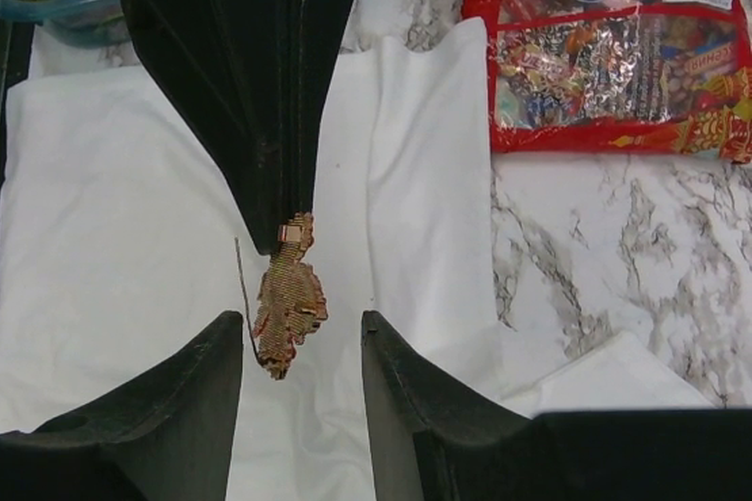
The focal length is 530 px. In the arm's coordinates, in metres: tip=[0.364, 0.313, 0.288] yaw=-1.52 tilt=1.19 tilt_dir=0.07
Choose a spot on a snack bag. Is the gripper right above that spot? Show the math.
Snack bag: pixel (621, 54)
Going straight down, the gripper lands at: (300, 325)
Offset right in the picture ≈ 0.231 m
Offset up in the picture ≈ 0.247 m
Picture right, in the arm's axes = (cos(yaw), sin(yaw)) = (cos(-1.52), sin(-1.52)) = (0.051, -0.999)
Picture up, in the arm's axes = (-sin(yaw), cos(yaw)) = (0.999, 0.051)
Move = offset right × picture right + offset up × picture up = 0.231 × (0.051, -0.999) + 0.247 × (0.999, 0.051) = (0.259, -0.218) m
Target = tip + move = (0.364, 0.313) + (0.259, -0.218) = (0.623, 0.095) m
Length of the move = √(0.259² + (-0.218)²) = 0.339 m
Lined up (within 0.02 m)? 0.339 ≥ 0.02, so no
